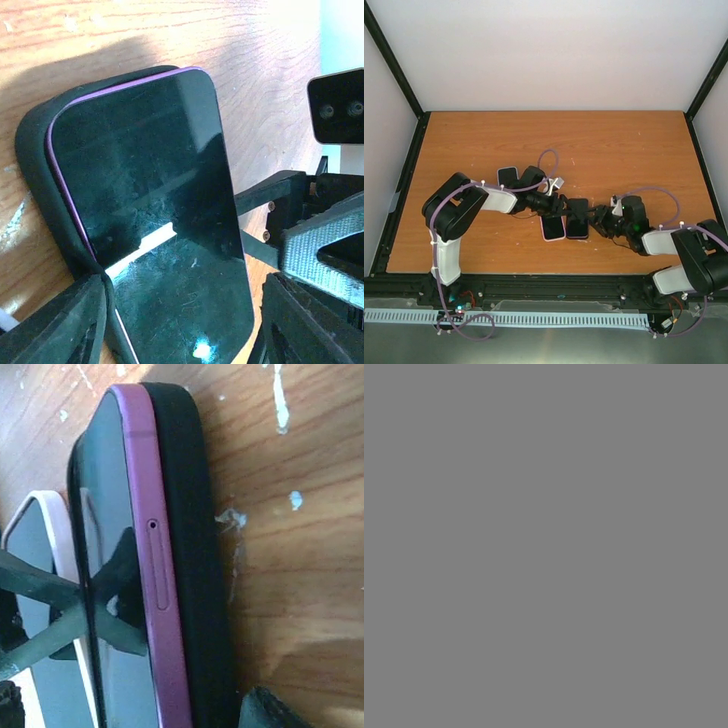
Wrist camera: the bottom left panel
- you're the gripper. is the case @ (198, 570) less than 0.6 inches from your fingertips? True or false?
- False
